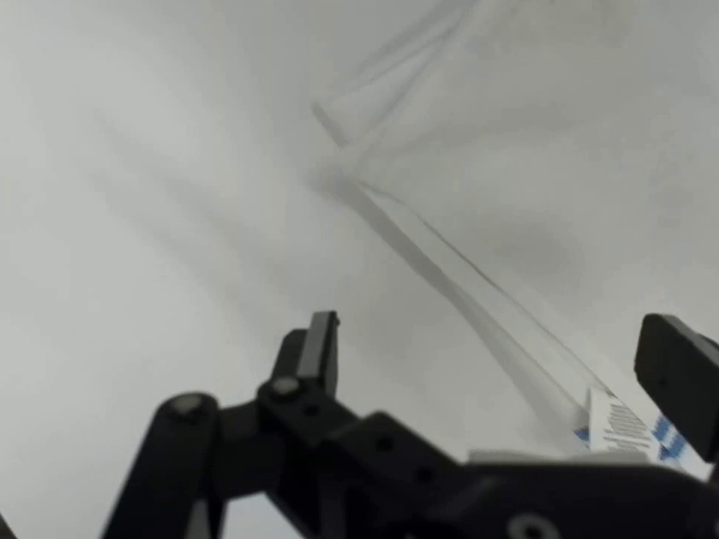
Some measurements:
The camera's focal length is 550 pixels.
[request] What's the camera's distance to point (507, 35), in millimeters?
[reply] ~247 mm
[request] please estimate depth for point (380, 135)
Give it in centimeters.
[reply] ~27.2 cm
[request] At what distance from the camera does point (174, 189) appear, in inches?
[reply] ~11.6 in
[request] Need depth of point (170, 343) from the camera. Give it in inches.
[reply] ~13.4 in
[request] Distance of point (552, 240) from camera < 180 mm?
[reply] no
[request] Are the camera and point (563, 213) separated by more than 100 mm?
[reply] yes
